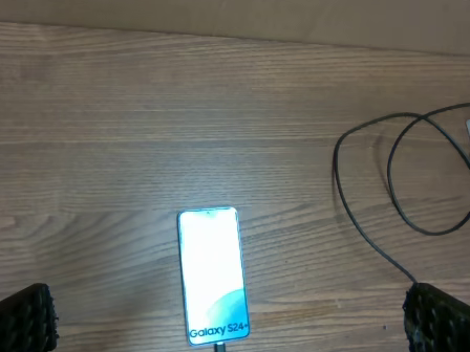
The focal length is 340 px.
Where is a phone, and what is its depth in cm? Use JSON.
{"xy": [210, 241], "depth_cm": 42.1}
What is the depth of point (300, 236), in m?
0.459
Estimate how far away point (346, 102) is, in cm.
52.8
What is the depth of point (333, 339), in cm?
43.7
